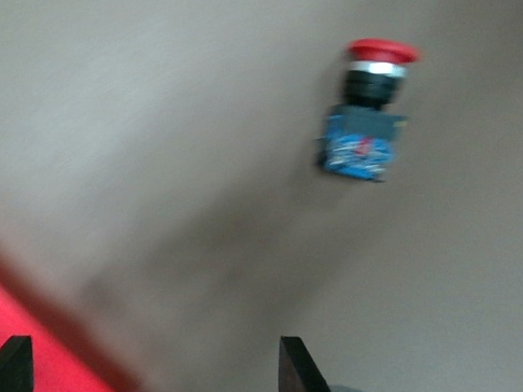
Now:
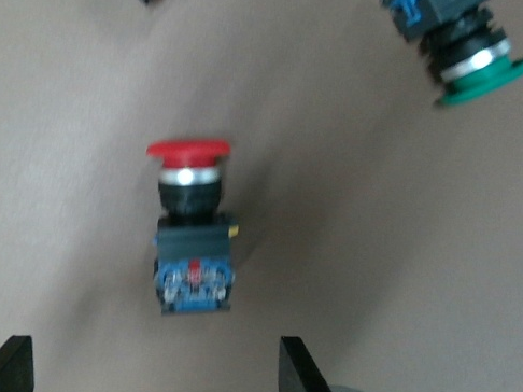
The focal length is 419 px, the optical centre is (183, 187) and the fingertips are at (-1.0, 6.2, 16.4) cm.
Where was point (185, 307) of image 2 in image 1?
[344, 172]
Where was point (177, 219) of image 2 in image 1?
[362, 100]
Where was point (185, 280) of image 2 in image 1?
[353, 151]
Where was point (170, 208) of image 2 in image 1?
[357, 91]
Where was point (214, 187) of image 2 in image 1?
[400, 83]
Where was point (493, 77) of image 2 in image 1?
out of view
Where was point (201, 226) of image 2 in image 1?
[380, 111]
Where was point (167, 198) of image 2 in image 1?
[356, 83]
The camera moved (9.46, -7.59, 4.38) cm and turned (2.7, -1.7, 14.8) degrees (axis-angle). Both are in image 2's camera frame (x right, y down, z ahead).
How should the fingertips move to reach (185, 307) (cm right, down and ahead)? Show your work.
Same point in image 1: (344, 172)
Lens distortion: small
With the camera's turn undone = (344, 172) rotated by (-2.7, 1.7, -14.8) degrees = (351, 149)
Disparity in x = 351 - 185 = 166 px
Pixels from centre = 351 - 183 = 168 px
Depth = (focal length * move right - pixels from centre * move ahead) / disparity = (419 * 9.46 - 168 * 4.38) / 166 = (3963.74 - 735.84) / 166 = 3227.9 / 166 = 19.4 cm
Right of the camera = (x - centre x) * depth / focal length = (185 - 183) * 19.4 / 419 = 0.1 cm
Down from the camera = (y - centre y) * depth / focal length = (307 - 187) * 19.4 / 419 = 5.6 cm
From the fingertips = (right, down, depth) - fingertips = (0.1, 5.6, 19.4) - (-1.0, 6.2, 16.4) = (1.1, -0.6, 3.0) cm
Between the fingers? no
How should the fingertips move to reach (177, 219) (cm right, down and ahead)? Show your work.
Same point in image 1: (362, 100)
Lens distortion: small
With the camera's turn undone = (362, 100) rotated by (-2.7, 1.7, -14.8) degrees = (349, 75)
Disparity in x = 349 - 177 = 172 px
Pixels from centre = 349 - 183 = 166 px
Depth = (focal length * move right - pixels from centre * move ahead) / disparity = (419 * 9.46 - 166 * 4.38) / 172 = (3963.74 - 727.08) / 172 = 3236.66 / 172 = 18.8 cm
Right of the camera = (x - centre x) * depth / focal length = (177 - 183) * 18.8 / 419 = -0.3 cm
Down from the camera = (y - centre y) * depth / focal length = (219 - 187) * 18.8 / 419 = 1.4 cm
From the fingertips = (right, down, depth) - fingertips = (-0.3, 1.4, 18.8) - (-1.0, 6.2, 16.4) = (0.7, -4.8, 2.4) cm
Between the fingers? no
